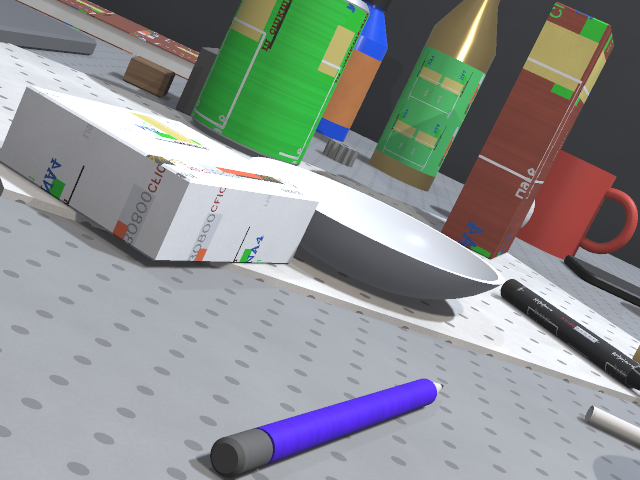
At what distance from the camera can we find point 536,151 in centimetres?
64.0

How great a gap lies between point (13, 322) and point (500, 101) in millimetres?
1044

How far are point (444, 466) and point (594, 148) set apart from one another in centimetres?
100.9

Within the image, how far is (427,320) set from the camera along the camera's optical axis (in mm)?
396

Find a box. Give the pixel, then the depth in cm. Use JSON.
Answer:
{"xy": [155, 182], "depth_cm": 30.2}

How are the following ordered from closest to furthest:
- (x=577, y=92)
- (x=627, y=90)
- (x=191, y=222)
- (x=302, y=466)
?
(x=302, y=466), (x=191, y=222), (x=577, y=92), (x=627, y=90)

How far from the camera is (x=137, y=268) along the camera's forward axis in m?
0.30

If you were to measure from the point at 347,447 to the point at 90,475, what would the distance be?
3.17 inches

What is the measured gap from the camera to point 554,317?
1.612 ft

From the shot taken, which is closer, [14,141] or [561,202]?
[14,141]

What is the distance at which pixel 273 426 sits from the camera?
0.21m

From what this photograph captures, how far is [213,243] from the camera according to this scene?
324 millimetres

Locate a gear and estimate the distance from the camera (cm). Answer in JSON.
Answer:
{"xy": [340, 152], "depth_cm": 81.7}

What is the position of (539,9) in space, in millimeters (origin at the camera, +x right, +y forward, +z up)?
(256, 1188, 269)

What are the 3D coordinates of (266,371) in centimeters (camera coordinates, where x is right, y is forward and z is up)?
(-1.4, 26.3, -3.4)

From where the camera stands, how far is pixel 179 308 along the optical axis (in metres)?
0.28

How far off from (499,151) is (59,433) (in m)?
0.50

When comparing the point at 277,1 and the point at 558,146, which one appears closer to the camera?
the point at 277,1

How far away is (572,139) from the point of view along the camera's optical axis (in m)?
1.21
